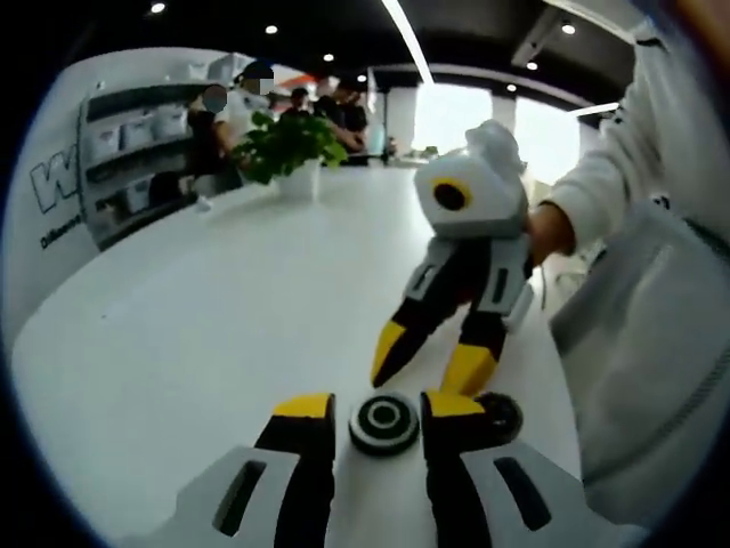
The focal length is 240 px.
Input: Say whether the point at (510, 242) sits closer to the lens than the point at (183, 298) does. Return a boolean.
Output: true
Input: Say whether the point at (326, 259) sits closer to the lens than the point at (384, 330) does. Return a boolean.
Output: false
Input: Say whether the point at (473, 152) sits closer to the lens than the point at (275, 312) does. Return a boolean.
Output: true
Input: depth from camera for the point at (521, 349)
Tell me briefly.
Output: 0.193 m or so.
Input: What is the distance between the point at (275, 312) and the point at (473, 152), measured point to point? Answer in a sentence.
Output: I get 0.232 m.
